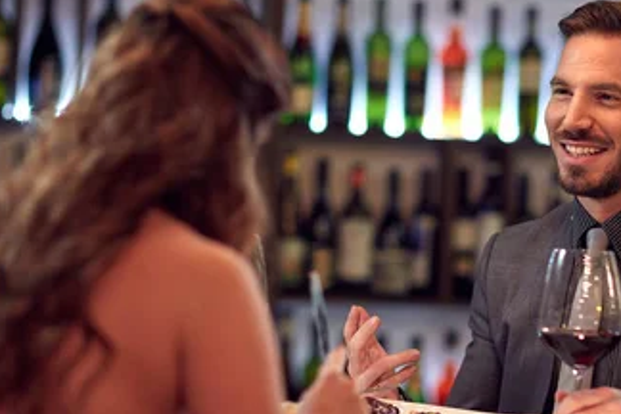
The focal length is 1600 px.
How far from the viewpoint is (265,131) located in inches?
56.3

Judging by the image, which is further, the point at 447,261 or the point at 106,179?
the point at 447,261

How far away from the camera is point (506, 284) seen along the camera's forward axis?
8.24 feet

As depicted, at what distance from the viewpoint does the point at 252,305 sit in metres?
1.30

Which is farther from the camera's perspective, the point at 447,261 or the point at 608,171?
the point at 447,261

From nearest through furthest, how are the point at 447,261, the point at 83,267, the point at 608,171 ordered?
the point at 83,267 < the point at 608,171 < the point at 447,261

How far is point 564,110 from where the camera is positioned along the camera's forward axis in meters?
2.39

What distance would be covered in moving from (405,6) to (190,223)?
9.98 feet

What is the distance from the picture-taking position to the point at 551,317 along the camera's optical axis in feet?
5.75

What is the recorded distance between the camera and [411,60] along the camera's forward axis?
4.26 metres

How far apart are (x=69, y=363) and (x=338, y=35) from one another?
3015 mm

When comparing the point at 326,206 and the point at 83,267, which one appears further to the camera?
the point at 326,206

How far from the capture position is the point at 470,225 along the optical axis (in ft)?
13.6

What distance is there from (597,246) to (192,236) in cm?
116

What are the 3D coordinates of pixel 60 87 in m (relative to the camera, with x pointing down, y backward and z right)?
(-0.31, -4.13, -0.64)

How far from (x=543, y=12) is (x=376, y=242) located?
784mm

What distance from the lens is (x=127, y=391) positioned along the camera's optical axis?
1.32 m

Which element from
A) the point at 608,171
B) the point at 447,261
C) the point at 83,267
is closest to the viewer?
the point at 83,267

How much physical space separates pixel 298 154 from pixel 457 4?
58cm

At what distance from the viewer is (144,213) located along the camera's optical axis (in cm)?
133

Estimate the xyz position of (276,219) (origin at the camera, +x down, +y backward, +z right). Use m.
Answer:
(0.03, -4.08, -0.09)

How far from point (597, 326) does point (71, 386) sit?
2.15 ft

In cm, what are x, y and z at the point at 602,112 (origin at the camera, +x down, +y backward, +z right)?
(-14, -237, 44)
